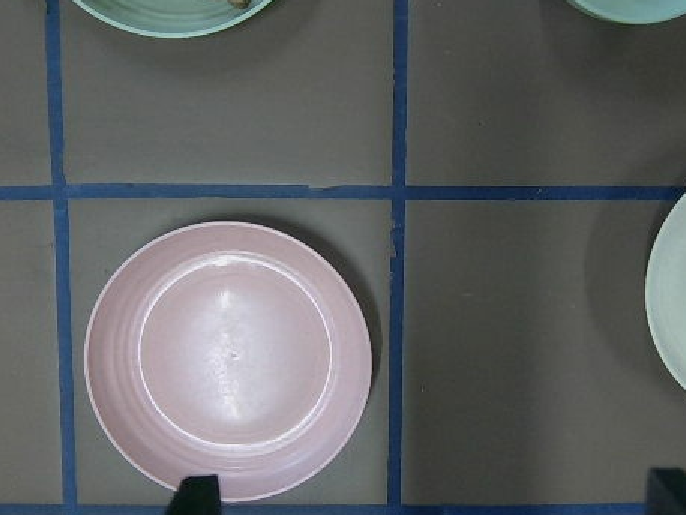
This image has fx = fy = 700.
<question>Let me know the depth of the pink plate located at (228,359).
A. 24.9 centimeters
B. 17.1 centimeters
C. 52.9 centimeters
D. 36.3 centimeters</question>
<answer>C</answer>
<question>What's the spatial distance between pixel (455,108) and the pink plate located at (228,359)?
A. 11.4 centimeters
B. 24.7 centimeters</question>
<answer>B</answer>
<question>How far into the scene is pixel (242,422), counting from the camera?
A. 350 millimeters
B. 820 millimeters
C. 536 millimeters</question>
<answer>C</answer>
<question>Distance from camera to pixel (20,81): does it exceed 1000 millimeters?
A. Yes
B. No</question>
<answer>B</answer>
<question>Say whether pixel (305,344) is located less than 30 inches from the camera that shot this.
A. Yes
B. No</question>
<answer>A</answer>
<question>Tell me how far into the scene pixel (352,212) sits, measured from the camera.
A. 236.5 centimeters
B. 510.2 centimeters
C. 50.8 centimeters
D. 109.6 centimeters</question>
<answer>C</answer>
